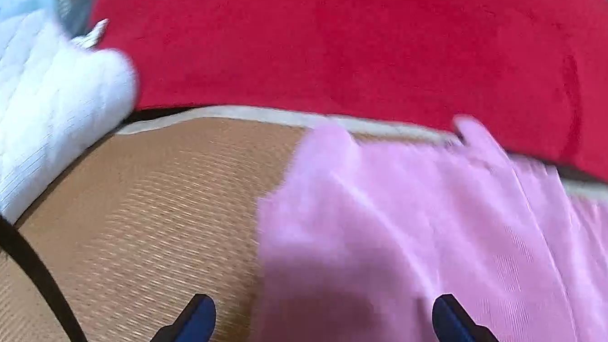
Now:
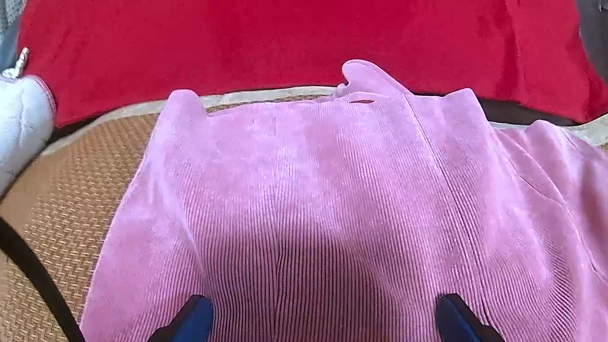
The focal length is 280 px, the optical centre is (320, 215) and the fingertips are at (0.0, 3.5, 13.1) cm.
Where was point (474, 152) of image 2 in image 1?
[564, 228]
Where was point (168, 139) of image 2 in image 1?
[323, 165]
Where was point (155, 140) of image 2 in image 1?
[308, 161]
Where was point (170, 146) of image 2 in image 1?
[323, 171]
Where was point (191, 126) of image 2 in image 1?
[343, 157]
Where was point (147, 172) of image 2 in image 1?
[298, 189]
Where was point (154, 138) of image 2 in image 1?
[305, 159]
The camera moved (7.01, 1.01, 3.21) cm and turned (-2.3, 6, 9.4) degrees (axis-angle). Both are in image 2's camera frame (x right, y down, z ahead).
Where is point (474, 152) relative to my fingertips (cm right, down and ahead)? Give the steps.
Same point in image 1: (564, 228)
Lens distortion: too large to triangulate
Estimated depth ≈ 16.6 cm
Right of the camera ≈ 10.4 cm
Down from the camera ≈ -4.3 cm
Offset = (right, down, depth) − fingertips = (10.4, -4.3, 16.6) − (0.0, 3.5, 13.1) = (10.4, -7.8, 3.5) cm
Is that point where the fingertips would close? no
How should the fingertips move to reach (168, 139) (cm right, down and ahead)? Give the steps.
Same point in image 1: (323, 165)
Lens distortion: too large to triangulate
Estimated depth ≈ 16.6 cm
Right of the camera ≈ -10.4 cm
Down from the camera ≈ -5.2 cm
Offset = (right, down, depth) − fingertips = (-10.4, -5.2, 16.6) − (0.0, 3.5, 13.1) = (-10.4, -8.7, 3.5) cm
Is that point where the fingertips would close? no
